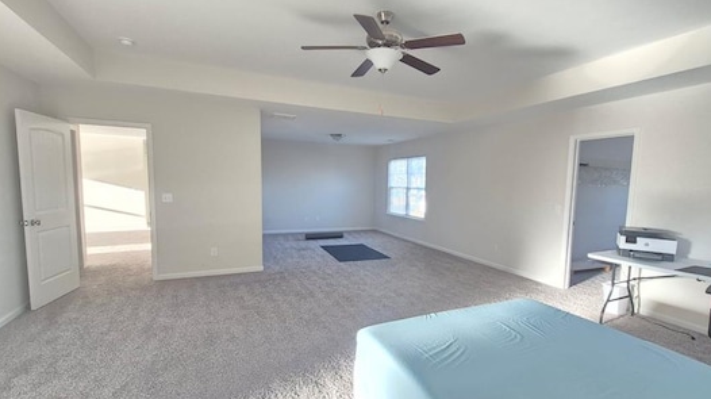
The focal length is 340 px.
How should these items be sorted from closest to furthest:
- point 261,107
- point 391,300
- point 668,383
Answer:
point 668,383
point 391,300
point 261,107

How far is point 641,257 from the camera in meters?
2.98

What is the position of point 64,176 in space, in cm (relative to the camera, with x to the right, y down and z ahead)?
(-325, -24, 413)

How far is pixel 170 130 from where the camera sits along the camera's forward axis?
4584 millimetres

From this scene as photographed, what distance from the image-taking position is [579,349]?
5.13ft

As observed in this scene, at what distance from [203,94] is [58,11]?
1.38 metres

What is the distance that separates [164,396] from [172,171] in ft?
10.4

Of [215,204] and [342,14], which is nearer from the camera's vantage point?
[342,14]

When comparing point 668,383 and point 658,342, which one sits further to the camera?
point 658,342

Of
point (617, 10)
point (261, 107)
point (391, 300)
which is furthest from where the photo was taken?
point (261, 107)

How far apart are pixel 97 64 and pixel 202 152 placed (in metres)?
1.36

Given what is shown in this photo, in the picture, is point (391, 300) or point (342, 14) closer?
point (342, 14)

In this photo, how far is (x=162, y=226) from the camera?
182 inches

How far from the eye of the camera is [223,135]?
4.79 meters

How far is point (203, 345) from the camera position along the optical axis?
277 cm

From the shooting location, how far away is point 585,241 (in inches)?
213

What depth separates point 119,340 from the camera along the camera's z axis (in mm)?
2884

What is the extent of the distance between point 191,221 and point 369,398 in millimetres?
3871

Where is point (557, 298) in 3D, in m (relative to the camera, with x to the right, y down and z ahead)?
(2.43, 1.18, 3.82)

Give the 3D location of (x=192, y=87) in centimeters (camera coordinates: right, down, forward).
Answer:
(-180, -125, 405)

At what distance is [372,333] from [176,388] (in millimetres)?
1375

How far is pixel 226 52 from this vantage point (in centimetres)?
361

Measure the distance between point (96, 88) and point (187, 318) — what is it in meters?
2.81
